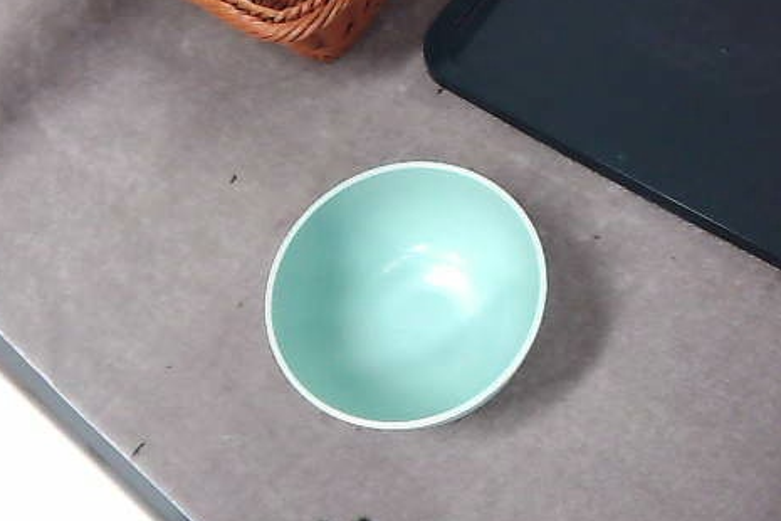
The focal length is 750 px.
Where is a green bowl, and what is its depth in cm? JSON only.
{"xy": [408, 293], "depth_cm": 37.0}
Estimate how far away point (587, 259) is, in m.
0.356
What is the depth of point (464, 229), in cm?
34.5
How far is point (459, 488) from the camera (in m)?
0.342
